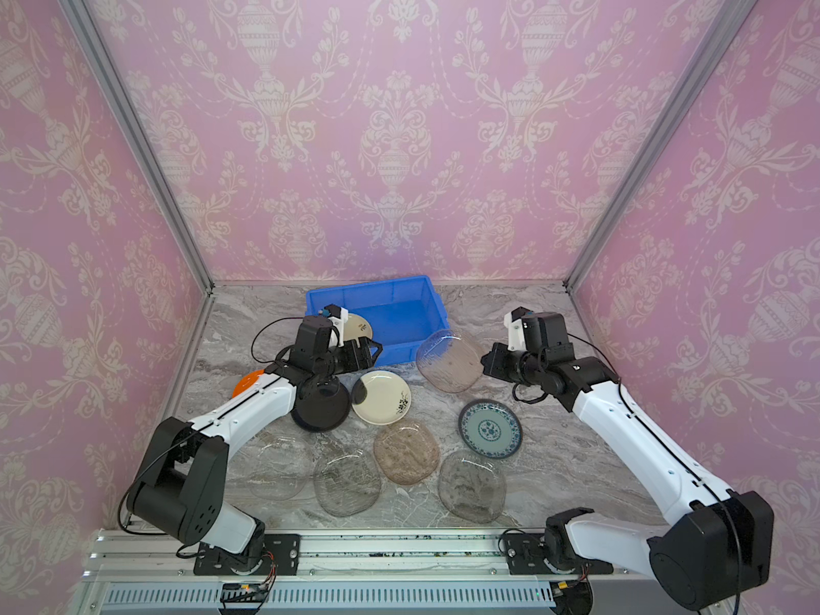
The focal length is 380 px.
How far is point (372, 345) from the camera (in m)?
0.82
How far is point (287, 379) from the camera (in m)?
0.63
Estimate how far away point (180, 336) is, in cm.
112.7
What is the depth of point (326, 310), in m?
0.81
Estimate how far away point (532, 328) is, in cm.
63.8
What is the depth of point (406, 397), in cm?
97.0
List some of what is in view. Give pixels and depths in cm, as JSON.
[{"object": "clear glass plate", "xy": [468, 478], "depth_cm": 84.9}, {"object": "clear glass plate", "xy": [282, 473], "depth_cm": 86.1}, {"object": "clear glass plate", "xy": [347, 484], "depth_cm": 84.5}, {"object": "blue patterned porcelain plate", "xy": [488, 428], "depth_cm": 92.1}]
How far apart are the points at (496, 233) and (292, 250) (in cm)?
61.9
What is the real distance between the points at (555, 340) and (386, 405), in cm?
46.8
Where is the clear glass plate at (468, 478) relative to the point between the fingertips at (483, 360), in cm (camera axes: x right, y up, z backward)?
-2.8, -26.6, -1.8
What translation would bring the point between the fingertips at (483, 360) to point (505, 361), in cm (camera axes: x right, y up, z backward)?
1.0, 0.8, 10.7
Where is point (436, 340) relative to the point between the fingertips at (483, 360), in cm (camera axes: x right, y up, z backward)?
-9.5, 4.0, -3.9
